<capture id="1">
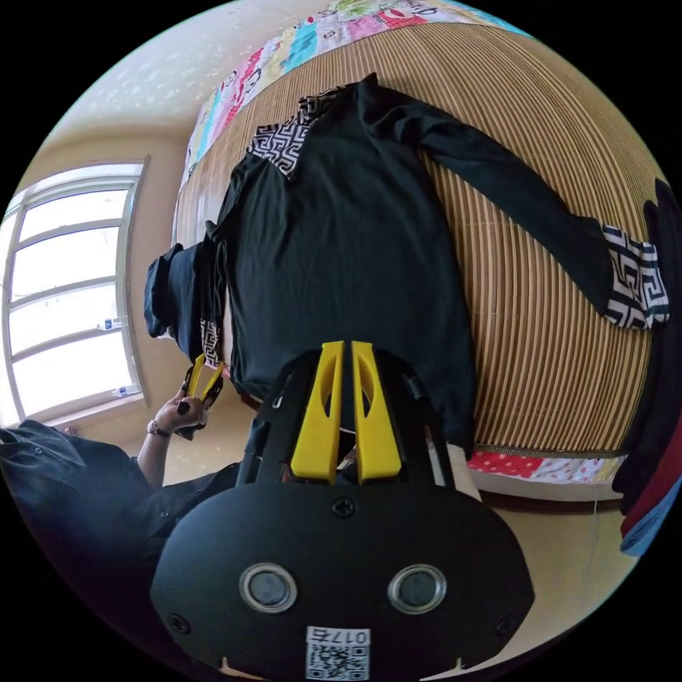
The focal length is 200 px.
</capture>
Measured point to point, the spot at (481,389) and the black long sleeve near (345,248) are 19.9cm apart.
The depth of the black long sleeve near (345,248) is 21.5cm.
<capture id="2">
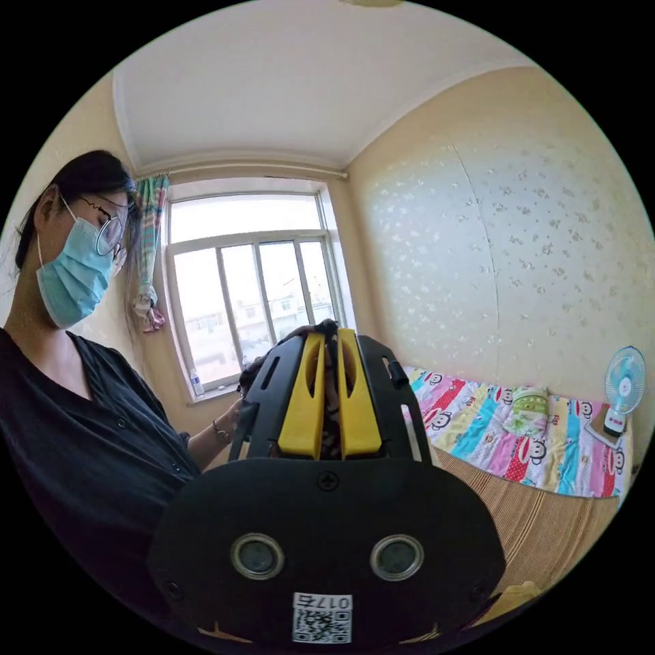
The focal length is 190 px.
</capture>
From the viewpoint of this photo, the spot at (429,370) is 150.4cm away.
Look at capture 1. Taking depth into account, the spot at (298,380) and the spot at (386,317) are 13.4cm apart.
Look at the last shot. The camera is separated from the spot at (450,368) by 131.8cm.
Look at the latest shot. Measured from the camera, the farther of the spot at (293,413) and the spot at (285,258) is the spot at (285,258).
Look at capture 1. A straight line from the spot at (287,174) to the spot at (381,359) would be 30.8cm long.
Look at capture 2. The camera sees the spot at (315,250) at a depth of 190.0cm.
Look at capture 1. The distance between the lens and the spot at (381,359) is 10.3cm.
